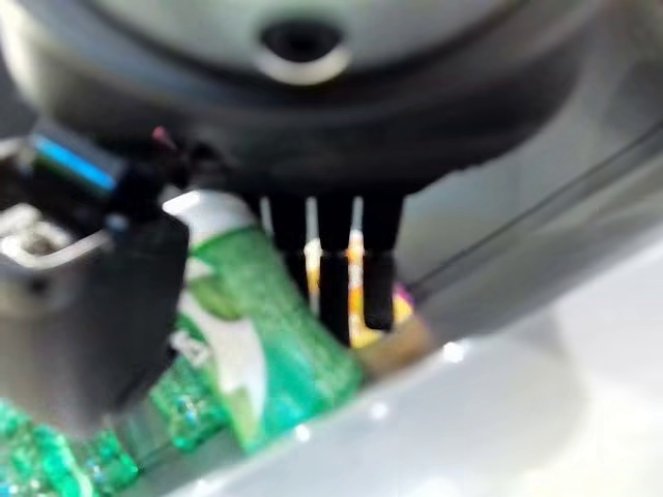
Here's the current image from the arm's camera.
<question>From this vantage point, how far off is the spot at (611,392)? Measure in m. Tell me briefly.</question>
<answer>The distance from the camera to the spot at (611,392) is 0.112m.</answer>
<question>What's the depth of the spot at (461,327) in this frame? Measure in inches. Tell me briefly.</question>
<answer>The camera is separated from the spot at (461,327) by 5.1in.</answer>
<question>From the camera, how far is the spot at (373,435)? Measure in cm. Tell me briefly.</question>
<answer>The estimated depth of the spot at (373,435) from the camera is 11.7cm.</answer>
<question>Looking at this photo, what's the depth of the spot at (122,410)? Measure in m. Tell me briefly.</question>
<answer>The range from the camera to the spot at (122,410) is 0.076m.</answer>
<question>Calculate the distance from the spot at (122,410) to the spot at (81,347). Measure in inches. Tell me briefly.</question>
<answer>The spot at (81,347) lies at a distance from the spot at (122,410) of about 0.9in.</answer>
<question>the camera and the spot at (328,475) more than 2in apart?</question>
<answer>Yep</answer>
